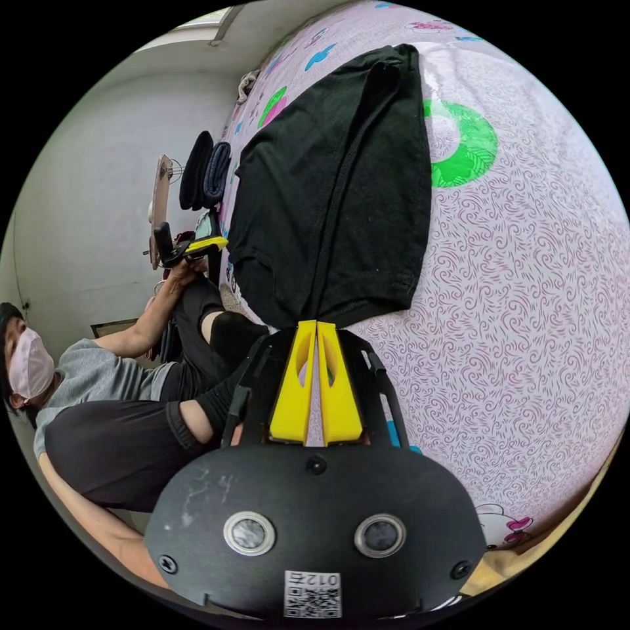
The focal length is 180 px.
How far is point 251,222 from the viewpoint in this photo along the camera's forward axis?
52.5 cm

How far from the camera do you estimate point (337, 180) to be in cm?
24.4

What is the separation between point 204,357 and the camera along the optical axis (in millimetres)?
760

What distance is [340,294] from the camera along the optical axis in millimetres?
272

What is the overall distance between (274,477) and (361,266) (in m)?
0.24

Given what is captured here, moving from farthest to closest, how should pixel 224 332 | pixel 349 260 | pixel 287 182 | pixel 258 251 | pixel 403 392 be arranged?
pixel 258 251, pixel 224 332, pixel 287 182, pixel 349 260, pixel 403 392

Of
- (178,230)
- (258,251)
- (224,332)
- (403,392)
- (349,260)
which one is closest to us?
(403,392)

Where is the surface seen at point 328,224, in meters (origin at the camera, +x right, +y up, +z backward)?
(0.020, 0.157, -0.274)

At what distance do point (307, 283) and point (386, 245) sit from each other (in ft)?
0.54

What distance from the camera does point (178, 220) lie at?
73.27 inches

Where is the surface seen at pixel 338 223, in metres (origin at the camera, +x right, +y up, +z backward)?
(0.035, 0.150, -0.260)

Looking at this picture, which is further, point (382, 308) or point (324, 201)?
point (324, 201)

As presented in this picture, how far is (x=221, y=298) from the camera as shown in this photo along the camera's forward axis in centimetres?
83.3

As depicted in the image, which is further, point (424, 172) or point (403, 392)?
point (403, 392)

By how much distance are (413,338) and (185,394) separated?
32.44 inches

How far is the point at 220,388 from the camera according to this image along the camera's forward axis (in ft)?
1.66

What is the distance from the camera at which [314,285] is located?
0.32 meters

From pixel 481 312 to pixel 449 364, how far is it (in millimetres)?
63

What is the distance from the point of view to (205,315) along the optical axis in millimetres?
748

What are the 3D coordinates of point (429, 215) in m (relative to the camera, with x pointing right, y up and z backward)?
(0.121, 0.113, -0.157)

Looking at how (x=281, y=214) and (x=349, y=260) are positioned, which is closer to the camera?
(x=349, y=260)

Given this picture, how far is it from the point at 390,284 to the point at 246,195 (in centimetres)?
66.0

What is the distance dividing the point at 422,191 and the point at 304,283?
24.1 cm
